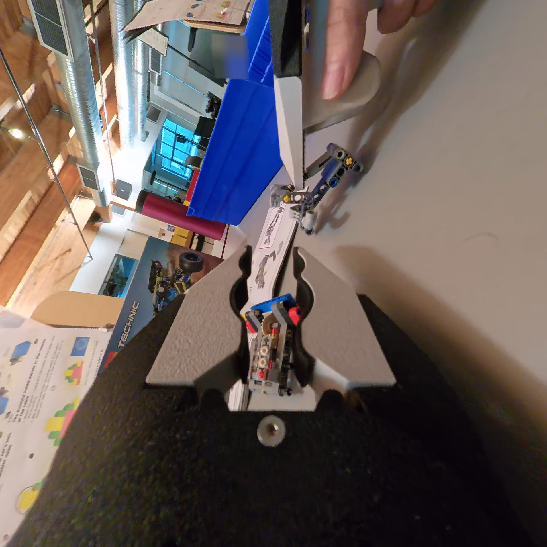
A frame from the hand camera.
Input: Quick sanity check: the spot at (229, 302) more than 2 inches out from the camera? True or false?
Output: True.
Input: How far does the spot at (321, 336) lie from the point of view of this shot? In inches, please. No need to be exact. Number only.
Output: 3
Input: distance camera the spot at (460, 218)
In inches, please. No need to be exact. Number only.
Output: 4
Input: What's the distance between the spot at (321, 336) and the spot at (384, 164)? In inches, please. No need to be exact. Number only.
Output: 5
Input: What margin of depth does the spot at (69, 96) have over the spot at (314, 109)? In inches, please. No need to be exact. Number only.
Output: 125
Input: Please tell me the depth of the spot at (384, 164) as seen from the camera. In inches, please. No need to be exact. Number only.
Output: 6
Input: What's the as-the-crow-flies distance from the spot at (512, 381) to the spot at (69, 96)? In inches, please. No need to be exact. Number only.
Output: 202
